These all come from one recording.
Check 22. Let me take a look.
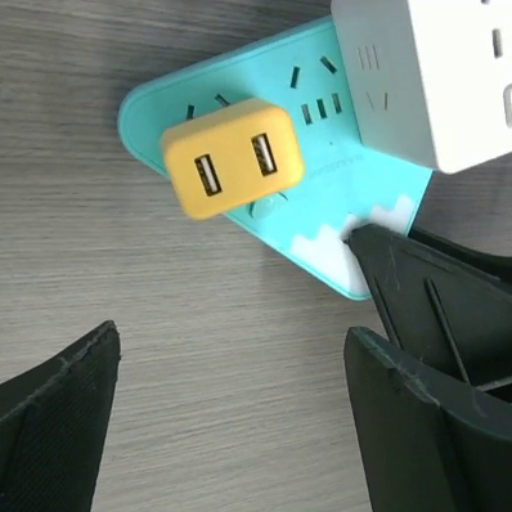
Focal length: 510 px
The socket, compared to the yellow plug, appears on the right side in the image.
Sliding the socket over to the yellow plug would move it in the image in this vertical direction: down.
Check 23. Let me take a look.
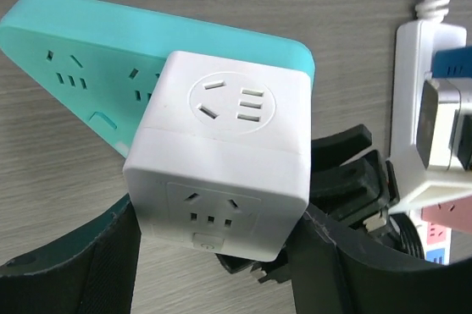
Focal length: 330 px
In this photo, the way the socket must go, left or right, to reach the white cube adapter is right.
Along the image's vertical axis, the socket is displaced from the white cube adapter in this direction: up.
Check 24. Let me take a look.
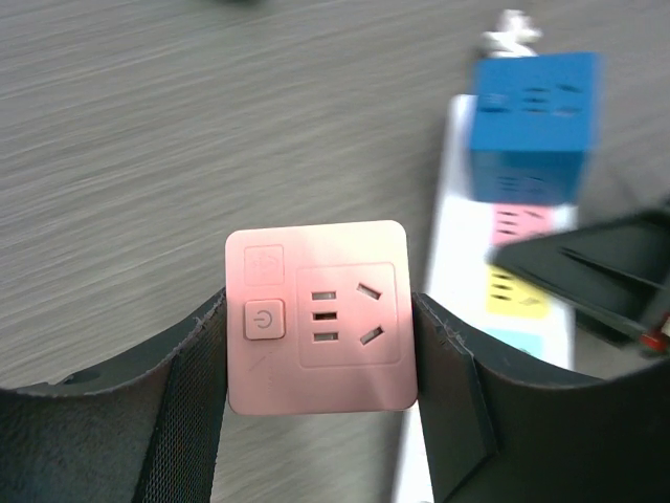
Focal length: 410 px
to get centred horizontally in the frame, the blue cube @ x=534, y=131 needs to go left.
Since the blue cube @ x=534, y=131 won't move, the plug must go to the right in the image to meet it.
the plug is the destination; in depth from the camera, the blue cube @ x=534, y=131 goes closer
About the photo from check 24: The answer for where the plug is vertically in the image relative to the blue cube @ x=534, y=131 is down.
